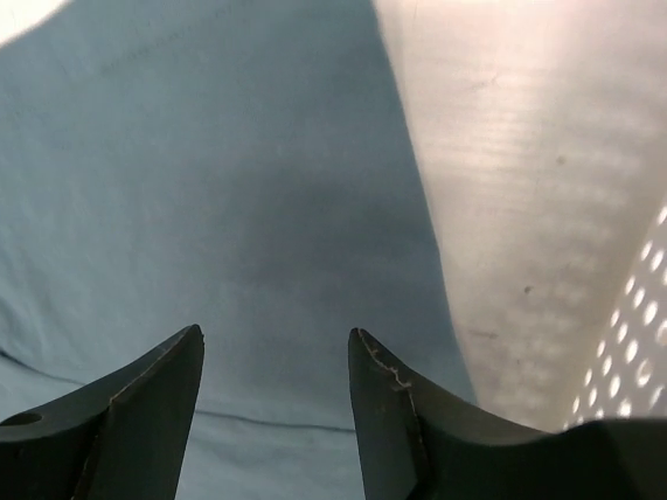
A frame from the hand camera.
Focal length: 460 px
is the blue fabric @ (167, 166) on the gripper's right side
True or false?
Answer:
false
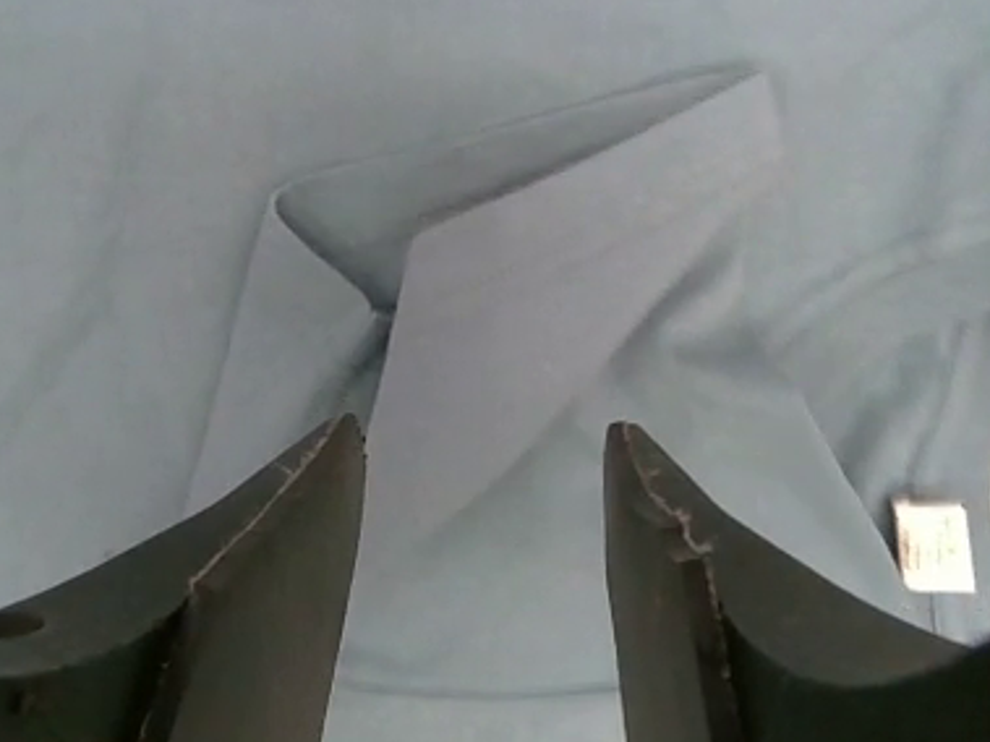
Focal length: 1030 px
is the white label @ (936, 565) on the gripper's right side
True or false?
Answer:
true
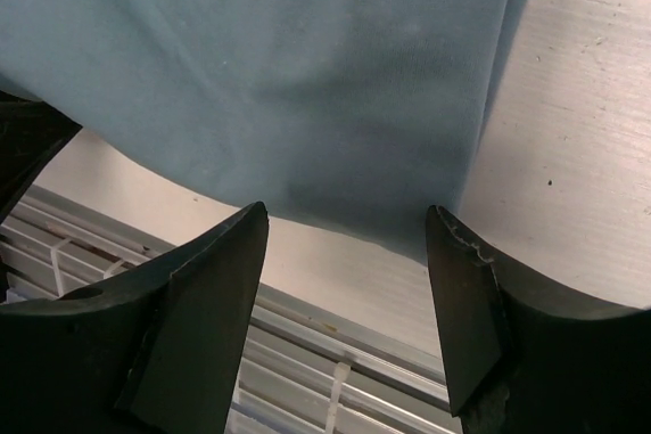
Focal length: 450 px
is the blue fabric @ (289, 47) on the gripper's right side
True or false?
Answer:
false
